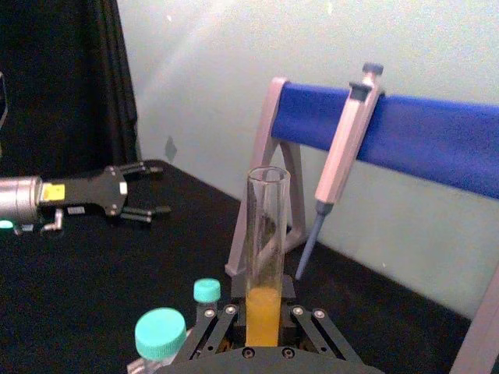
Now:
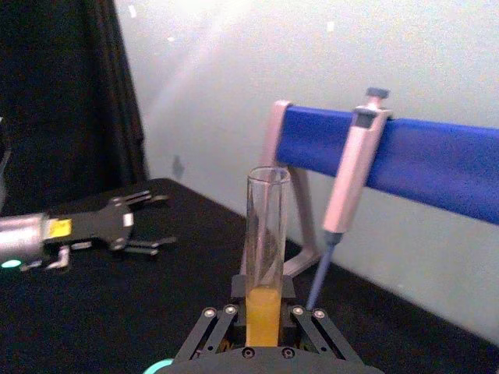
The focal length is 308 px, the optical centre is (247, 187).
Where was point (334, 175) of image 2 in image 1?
[326, 149]
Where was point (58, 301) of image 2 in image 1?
[50, 269]
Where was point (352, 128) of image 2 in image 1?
[347, 101]
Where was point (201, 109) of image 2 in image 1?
[197, 89]
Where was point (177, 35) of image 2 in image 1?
[178, 12]
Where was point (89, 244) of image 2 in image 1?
[83, 209]
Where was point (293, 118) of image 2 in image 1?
[289, 95]
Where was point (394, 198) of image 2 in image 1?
[383, 178]
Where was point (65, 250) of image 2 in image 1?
[60, 214]
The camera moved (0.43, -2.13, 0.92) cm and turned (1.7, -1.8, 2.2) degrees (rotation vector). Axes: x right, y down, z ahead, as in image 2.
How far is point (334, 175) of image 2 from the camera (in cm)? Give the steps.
Match in image 1: (326, 149)
Lens distortion: small
Corrected for the turn = (326, 149) rotated by (-1.7, 1.8, -2.2) degrees = (335, 155)
Disparity in y = 155 - 175 = -20 px
Pixels from centre = 155 - 187 = -32 px
Depth = (focal length * move down - pixels from centre * move ahead) / disparity = (308 * (-2.13) - (-32) * 0.92) / (-20) = (-656.04 - (-29.44)) / (-20) = -626.6 / (-20) = 31.3 cm
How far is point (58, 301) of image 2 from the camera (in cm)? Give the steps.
Match in image 1: (50, 269)
Lens distortion: small
Corrected for the turn = (50, 269) rotated by (-1.7, 1.8, -2.2) degrees = (65, 284)
Disparity in y = 284 - 301 = -17 px
Pixels from centre = 284 - 187 = 97 px
Depth = (focal length * move down - pixels from centre * move ahead) / disparity = (308 * (-2.13) - 97 * 0.92) / (-17) = (-656.04 - 89.24) / (-17) = -745.28 / (-17) = 43.8 cm
